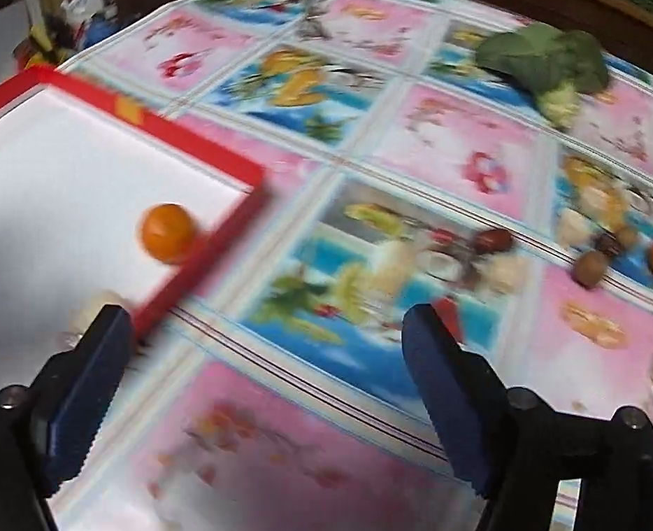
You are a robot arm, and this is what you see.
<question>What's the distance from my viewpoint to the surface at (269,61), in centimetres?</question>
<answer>35.1 centimetres.</answer>
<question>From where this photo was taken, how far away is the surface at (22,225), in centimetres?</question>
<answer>21.3 centimetres.</answer>
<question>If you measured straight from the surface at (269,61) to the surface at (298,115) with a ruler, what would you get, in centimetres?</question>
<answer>8.8 centimetres.</answer>
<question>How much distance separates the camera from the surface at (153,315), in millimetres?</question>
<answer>187 millimetres.</answer>
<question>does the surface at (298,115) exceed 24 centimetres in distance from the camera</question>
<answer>Yes.</answer>
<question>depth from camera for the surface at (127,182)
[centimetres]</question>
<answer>24.3 centimetres.</answer>
